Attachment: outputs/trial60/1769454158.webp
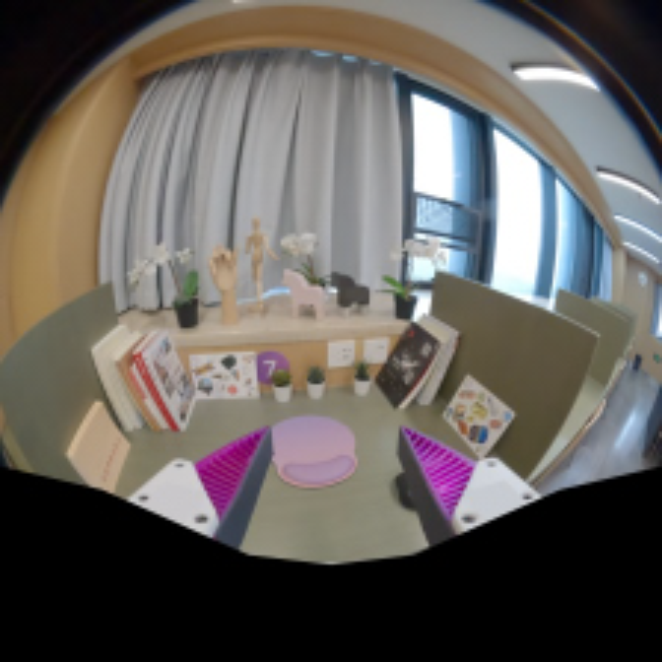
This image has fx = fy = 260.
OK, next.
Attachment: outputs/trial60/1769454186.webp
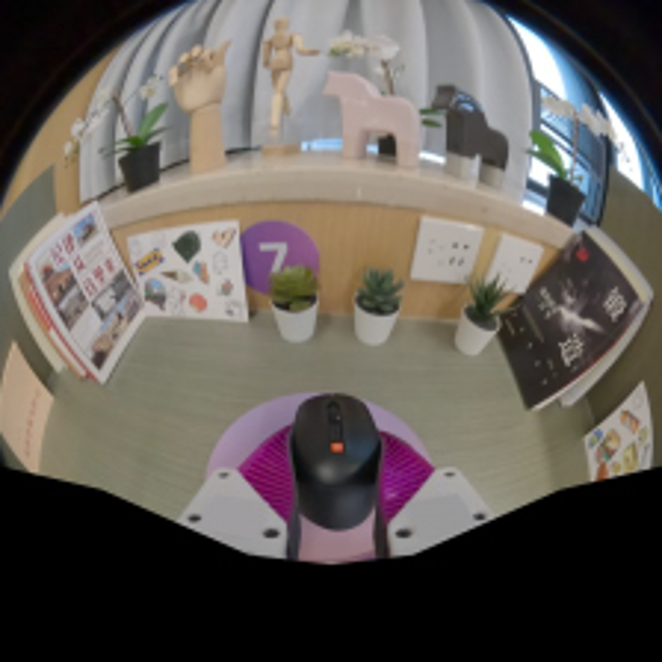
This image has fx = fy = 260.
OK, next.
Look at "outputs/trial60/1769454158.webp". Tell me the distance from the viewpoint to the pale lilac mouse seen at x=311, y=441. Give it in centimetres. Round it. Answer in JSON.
{"result_cm": 61}
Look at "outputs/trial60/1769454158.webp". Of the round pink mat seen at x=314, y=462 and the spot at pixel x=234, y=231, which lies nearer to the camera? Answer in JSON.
{"result": "round pink mat seen at x=314, y=462"}
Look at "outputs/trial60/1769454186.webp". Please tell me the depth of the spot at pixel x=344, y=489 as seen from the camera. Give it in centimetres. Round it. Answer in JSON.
{"result_cm": 10}
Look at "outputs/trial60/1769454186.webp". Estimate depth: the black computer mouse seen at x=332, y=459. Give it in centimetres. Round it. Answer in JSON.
{"result_cm": 11}
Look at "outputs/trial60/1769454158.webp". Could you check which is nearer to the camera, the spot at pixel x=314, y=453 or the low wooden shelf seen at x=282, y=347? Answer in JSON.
{"result": "spot at pixel x=314, y=453"}
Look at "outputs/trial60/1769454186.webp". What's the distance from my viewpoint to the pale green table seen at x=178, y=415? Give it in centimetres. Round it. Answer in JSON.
{"result_cm": 26}
